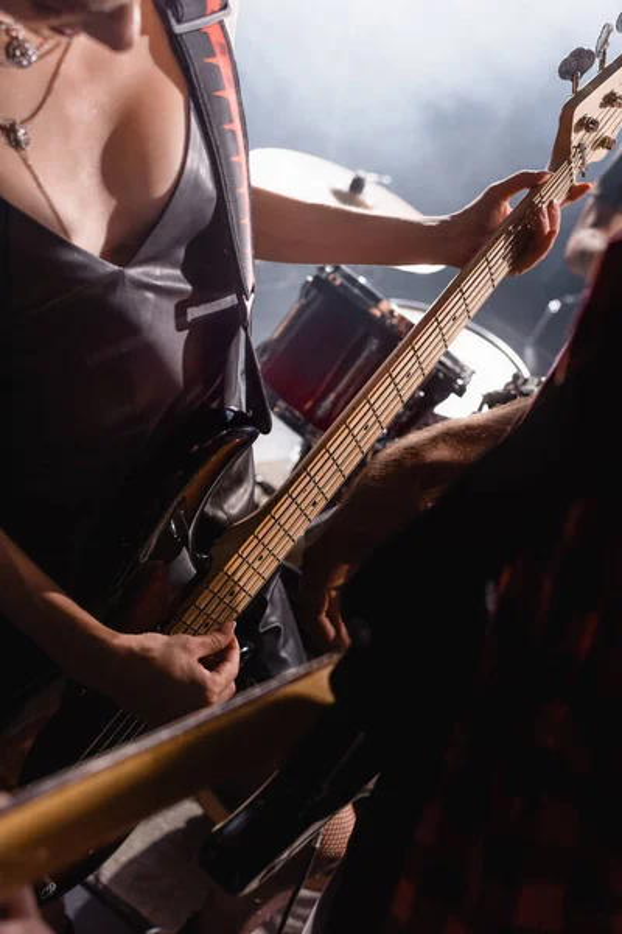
the surface at (153,262) or the surface at (454,799) nearer to camera
Answer: surface at (454,799)
How far from the camera would you say the cymbal is? (Unit: inches)
Answer: 54.0
What is the direct line distance between the cymbal near (330,187) and the fretboard near (363,419)? (Unit: inches)
Answer: 34.7
I need the actual distance from the surface at (226,249) to the surface at (139,435), not the on-screen one. (Unit: inches)
Answer: 7.0
Depth to the surface at (226,249), please. (Unit: inches)
Answer: 23.5
Which is nearer to the camera, would you say: the fretboard near (363,419) or the surface at (139,435)?
Answer: surface at (139,435)
